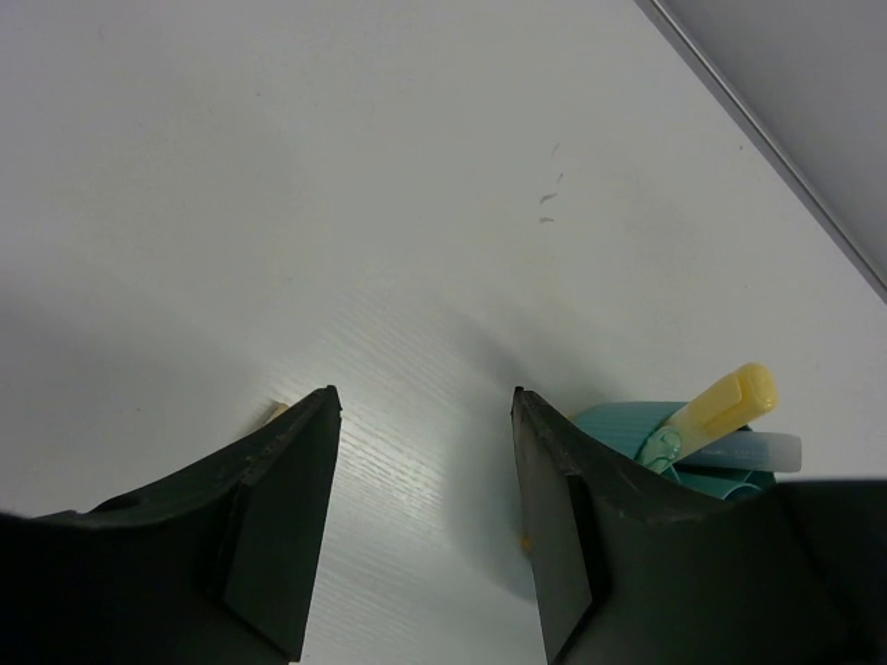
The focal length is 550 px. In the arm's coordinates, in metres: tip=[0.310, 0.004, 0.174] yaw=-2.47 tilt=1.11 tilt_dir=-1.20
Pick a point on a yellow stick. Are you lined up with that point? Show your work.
Yellow stick: pixel (721, 405)
Spot straight below the gripper: (279, 410)
Error right in the image ≈ 0.167 m
Error up in the image ≈ -0.001 m
Image right, in the arm's axes = (cos(yaw), sin(yaw)) = (cos(-2.47), sin(-2.47)) = (-0.783, -0.622)
Image up, in the arm's axes = (-sin(yaw), cos(yaw)) = (0.622, -0.783)
Move = error right * image right + error up * image up = 0.167 * (-0.783, -0.622) + (-0.001) * (0.622, -0.783) = (-0.131, -0.103) m
New position = tip + move = (0.310, 0.004) + (-0.131, -0.103) = (0.179, -0.099) m
Length of the move = sqrt((-0.131)^2 + (-0.103)^2) = 0.167 m
Lined up (within 0.02 m)? 0.167 >= 0.02, so no
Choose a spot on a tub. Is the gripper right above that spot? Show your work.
Tub: pixel (624, 423)
Spot straight below the gripper: (279, 410)
Error right in the image ≈ 0.178 m
Error up in the image ≈ -0.010 m
Image right, in the arm's axes = (cos(yaw), sin(yaw)) = (cos(-2.47), sin(-2.47)) = (-0.783, -0.622)
Image up, in the arm's axes = (-sin(yaw), cos(yaw)) = (0.622, -0.783)
Move = error right * image right + error up * image up = 0.178 * (-0.783, -0.622) + (-0.010) * (0.622, -0.783) = (-0.146, -0.103) m
New position = tip + move = (0.310, 0.004) + (-0.146, -0.103) = (0.164, -0.099) m
Length of the move = sqrt((-0.146)^2 + (-0.103)^2) = 0.179 m
Lined up (within 0.02 m)? 0.179 >= 0.02, so no
